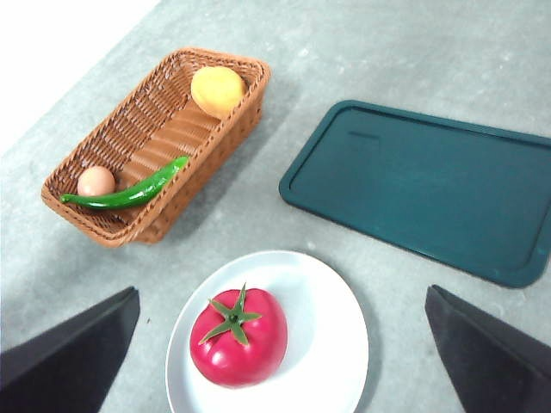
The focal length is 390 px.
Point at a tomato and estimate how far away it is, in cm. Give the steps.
Position in the image: (238, 342)
Endpoints: (191, 336), (287, 336)
Span in pixels = 287 − 191 = 96 px
Physical span ≈ 7.9 cm
Distance from the camera = focal length × physical span / span in pixels = 390 × 7.9 / 96 = 32.1 cm
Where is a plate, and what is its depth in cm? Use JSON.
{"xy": [320, 374], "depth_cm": 32.5}
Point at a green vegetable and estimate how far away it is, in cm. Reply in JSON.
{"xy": [139, 194], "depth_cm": 46.6}
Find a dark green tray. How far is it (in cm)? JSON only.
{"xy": [452, 191], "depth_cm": 37.7}
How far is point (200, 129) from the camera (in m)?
0.538
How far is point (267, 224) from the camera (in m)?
0.429
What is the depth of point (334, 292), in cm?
35.2
